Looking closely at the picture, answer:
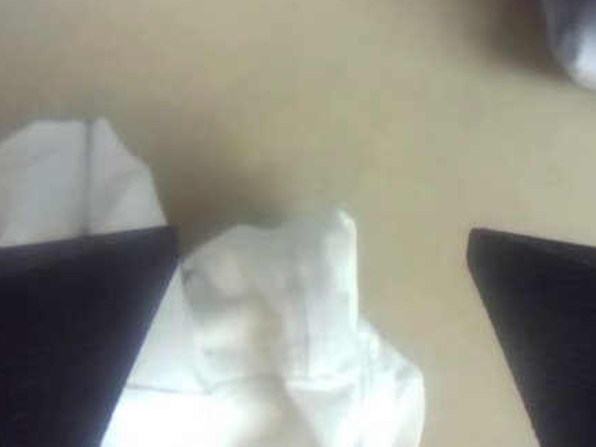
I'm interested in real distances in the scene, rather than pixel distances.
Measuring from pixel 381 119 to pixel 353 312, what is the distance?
10.1 cm

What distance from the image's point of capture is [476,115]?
193mm

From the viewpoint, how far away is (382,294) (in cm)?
17.9

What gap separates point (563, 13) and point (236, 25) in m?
0.179

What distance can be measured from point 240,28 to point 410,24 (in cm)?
9.7

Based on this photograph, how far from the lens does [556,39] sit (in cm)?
18.7

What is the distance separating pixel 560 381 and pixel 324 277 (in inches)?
3.09

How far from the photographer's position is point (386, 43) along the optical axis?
220mm

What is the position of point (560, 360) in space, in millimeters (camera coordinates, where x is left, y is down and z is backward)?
(-45, 26, -72)

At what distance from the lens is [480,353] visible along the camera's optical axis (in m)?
0.160

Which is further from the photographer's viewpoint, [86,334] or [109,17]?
[109,17]

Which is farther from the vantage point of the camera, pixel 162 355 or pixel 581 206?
pixel 581 206

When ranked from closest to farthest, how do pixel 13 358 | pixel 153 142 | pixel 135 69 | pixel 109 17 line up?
1. pixel 13 358
2. pixel 153 142
3. pixel 135 69
4. pixel 109 17

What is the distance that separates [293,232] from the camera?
14.9cm

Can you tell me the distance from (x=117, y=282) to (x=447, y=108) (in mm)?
163

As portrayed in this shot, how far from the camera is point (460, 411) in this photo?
0.508 ft

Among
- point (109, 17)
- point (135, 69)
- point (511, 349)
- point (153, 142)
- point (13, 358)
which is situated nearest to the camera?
point (13, 358)

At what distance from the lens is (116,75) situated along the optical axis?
266mm

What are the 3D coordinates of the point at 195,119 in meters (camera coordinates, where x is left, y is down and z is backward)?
(0.053, -0.052, -0.235)

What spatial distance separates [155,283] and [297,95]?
0.147m

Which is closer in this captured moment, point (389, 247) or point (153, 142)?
point (389, 247)

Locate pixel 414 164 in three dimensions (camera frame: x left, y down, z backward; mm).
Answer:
(-49, -24, -194)

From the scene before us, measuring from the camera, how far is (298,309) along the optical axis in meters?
0.137
